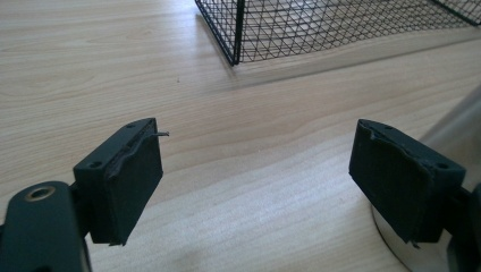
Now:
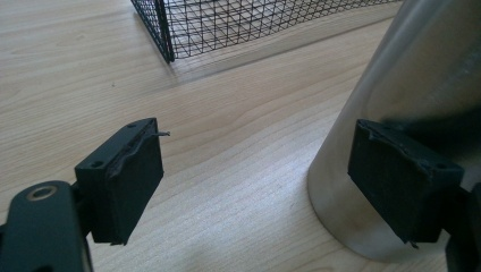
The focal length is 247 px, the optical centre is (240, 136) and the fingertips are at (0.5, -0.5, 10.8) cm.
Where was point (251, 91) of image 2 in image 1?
[312, 102]
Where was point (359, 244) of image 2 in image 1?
[421, 269]
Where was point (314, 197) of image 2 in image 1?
[377, 217]
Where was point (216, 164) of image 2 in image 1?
[278, 170]
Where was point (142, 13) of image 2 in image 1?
[207, 15]
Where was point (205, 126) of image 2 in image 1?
[267, 131]
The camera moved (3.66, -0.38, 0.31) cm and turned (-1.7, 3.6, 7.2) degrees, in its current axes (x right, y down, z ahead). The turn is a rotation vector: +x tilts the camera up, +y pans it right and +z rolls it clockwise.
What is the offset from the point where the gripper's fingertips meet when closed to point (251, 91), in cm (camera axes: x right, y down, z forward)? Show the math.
Same point in image 1: (312, 102)
Lens distortion: small
Without the rotation = (312, 102) rotated by (1.7, -3.6, -7.2) degrees = (291, 87)
Disparity in x = 291 − 251 = 40 px
Pixels from centre = 291 − 240 = 51 px
Depth = (focal length × move right − pixels from centre × move ahead) ÷ disparity = (247 × 3.66 − 51 × 0.31) ÷ 40 = (904.02 − 15.81) ÷ 40 = 888.21 ÷ 40 = 22.2 cm
Right of the camera = (x − centre x) × depth ÷ focal length = (251 − 240) × 22.2 ÷ 247 = 1.0 cm
Down from the camera = (y − centre y) × depth ÷ focal length = (91 − 136) × 22.2 ÷ 247 = -4.0 cm
From the fingertips = (right, down, depth) − fingertips = (1.0, -4.0, 22.2) − (0.5, -0.5, 10.8) = (0.5, -3.5, 11.4) cm
Would closing now pinch that exact spot? no
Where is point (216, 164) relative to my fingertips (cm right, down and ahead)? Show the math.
Same point in image 1: (278, 170)
Lens distortion: small
Without the rotation = (278, 170) rotated by (1.7, -3.6, -7.2) degrees = (266, 158)
Disparity in x = 266 − 216 = 50 px
Pixels from centre = 266 − 240 = 26 px
Depth = (focal length × move right − pixels from centre × move ahead) ÷ disparity = (247 × 3.66 − 26 × 0.31) ÷ 50 = (904.02 − 8.06) ÷ 50 = 895.96 ÷ 50 = 17.9 cm
Right of the camera = (x − centre x) × depth ÷ focal length = (216 − 240) × 17.9 ÷ 247 = -1.7 cm
Down from the camera = (y − centre y) × depth ÷ focal length = (164 − 136) × 17.9 ÷ 247 = 2.0 cm
From the fingertips = (right, down, depth) − fingertips = (-1.7, 2.0, 17.9) − (0.5, -0.5, 10.8) = (-2.2, 2.5, 7.1) cm
Would closing now pinch that exact spot? no
